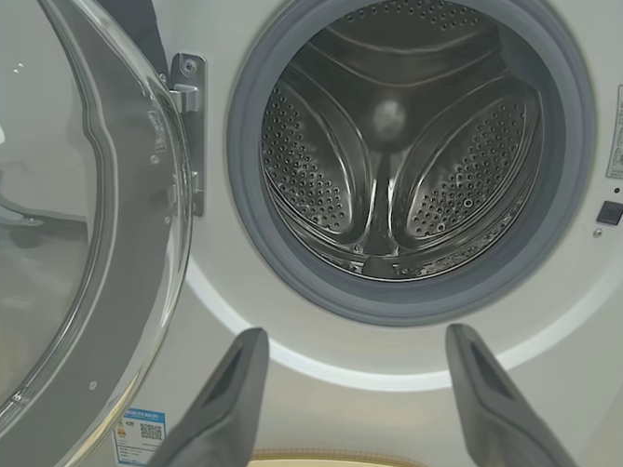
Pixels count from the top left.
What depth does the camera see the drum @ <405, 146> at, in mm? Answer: About 643 mm.
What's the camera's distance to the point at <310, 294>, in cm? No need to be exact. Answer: Somewhere near 44 cm.
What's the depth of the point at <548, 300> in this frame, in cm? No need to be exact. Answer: Maybe 42 cm.
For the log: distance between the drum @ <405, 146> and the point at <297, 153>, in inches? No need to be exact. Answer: I'd say 6 in.
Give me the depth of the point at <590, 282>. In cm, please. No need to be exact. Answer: About 40 cm from the camera.
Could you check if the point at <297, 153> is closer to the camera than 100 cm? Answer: yes
